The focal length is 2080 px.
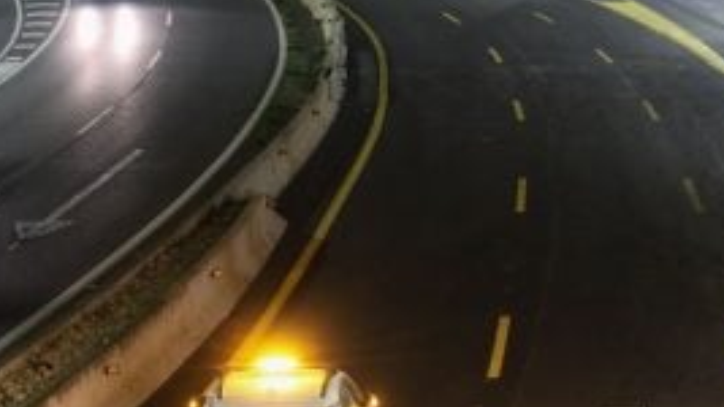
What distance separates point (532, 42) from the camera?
5792 cm

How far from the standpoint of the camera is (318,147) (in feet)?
140

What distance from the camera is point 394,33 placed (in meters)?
60.2

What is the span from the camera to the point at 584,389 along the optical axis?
24616 millimetres

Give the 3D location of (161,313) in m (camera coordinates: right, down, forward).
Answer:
(-2.51, 1.38, 26.13)

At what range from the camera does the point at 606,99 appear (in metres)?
47.9

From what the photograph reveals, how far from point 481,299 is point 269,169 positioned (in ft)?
27.6

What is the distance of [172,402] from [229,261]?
557 cm

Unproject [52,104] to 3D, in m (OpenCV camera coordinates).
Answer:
(-7.12, -2.28, 48.33)

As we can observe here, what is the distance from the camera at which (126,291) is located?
2813cm

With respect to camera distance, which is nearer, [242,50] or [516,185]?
[516,185]

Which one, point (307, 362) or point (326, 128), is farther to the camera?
point (326, 128)

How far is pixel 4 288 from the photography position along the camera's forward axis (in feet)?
99.6

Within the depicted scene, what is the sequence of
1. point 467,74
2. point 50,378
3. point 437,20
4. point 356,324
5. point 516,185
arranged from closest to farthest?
point 50,378
point 356,324
point 516,185
point 467,74
point 437,20

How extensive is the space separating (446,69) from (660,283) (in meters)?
23.3

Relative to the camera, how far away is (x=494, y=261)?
32.2 metres

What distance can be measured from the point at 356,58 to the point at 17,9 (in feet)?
60.2

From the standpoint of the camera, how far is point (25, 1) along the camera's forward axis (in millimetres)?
72309

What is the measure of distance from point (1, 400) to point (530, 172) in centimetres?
1799

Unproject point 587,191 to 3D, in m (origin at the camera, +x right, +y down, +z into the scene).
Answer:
(4.09, -0.22, 37.62)

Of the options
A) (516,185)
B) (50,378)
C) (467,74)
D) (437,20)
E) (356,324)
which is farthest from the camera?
(437,20)

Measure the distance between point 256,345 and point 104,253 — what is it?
6093 millimetres

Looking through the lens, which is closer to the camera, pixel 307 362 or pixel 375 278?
pixel 307 362
